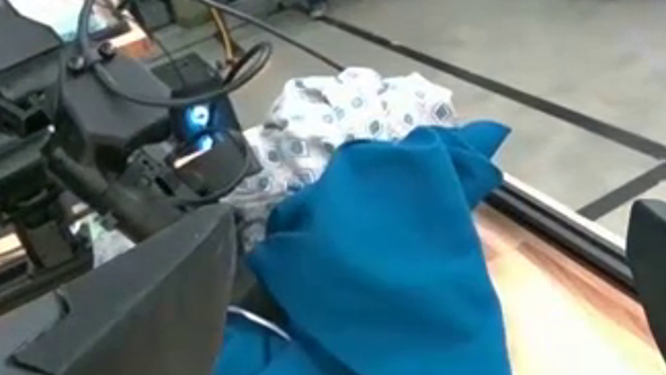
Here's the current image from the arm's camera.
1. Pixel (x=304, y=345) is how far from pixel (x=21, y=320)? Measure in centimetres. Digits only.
40.3
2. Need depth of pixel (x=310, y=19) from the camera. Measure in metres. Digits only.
4.585
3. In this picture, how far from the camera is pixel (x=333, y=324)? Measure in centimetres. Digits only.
45.6
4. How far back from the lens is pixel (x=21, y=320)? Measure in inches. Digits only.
2.7
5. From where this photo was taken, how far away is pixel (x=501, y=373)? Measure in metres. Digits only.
0.409
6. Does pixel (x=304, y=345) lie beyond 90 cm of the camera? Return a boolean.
False
